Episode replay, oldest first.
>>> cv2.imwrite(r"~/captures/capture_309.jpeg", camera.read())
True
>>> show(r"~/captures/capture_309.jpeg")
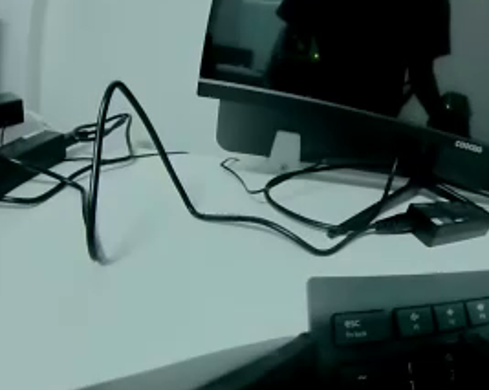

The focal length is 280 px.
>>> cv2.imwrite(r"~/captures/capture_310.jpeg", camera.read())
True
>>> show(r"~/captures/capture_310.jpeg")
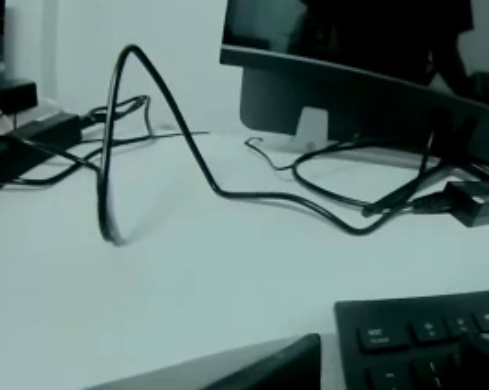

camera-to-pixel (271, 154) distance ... 13.5 inches
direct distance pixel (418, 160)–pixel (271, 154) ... 8.3 inches
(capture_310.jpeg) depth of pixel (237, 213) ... 9.1 inches
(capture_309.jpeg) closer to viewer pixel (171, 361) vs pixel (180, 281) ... pixel (171, 361)
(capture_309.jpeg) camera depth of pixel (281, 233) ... 10.2 inches
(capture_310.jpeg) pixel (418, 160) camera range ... 13.5 inches
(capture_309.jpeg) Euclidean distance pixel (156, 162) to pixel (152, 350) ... 10.8 inches
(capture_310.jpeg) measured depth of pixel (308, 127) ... 13.8 inches
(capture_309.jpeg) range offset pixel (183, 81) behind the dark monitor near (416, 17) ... 10.3 inches
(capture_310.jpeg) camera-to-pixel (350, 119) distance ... 13.3 inches
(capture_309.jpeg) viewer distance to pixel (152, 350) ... 6.2 inches
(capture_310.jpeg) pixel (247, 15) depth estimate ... 8.8 inches
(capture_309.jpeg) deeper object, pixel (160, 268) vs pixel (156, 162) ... pixel (156, 162)
